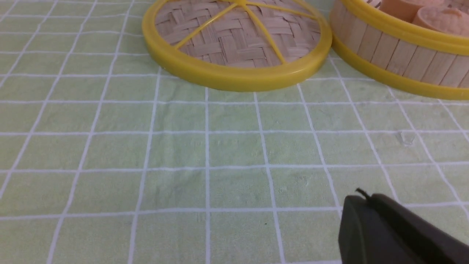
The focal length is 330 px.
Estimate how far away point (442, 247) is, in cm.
8.4
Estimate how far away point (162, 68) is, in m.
0.344
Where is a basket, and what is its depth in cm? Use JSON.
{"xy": [412, 57], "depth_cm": 33.0}
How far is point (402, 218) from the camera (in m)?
0.098
